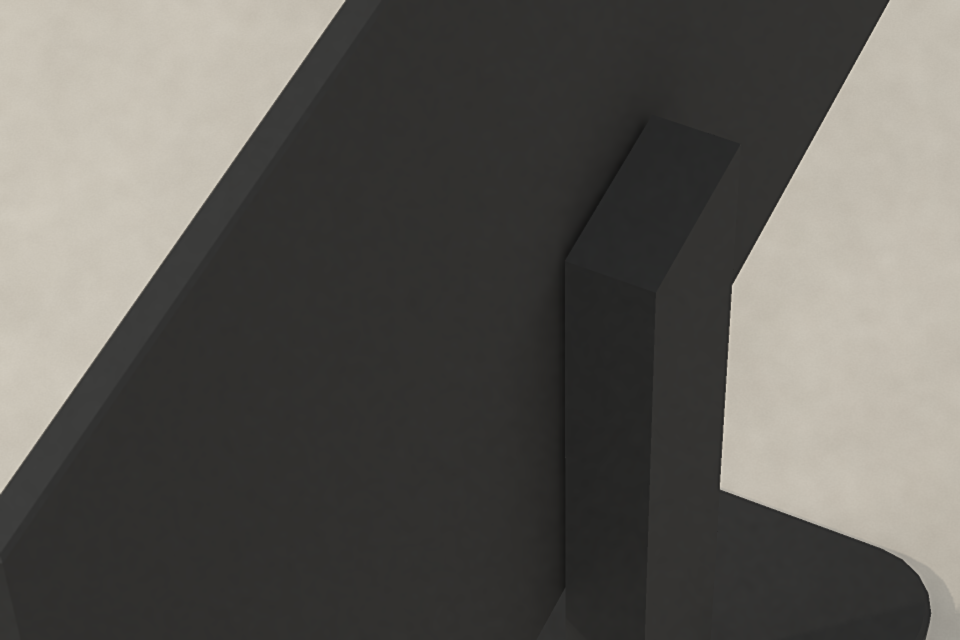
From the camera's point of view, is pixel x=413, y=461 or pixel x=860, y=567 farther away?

pixel x=860, y=567

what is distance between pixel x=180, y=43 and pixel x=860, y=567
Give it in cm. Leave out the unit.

35.5

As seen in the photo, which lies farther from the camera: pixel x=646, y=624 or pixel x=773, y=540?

pixel x=773, y=540

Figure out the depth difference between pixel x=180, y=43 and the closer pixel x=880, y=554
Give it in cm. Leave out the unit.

17.1

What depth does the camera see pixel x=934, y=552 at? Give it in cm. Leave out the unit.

108.9

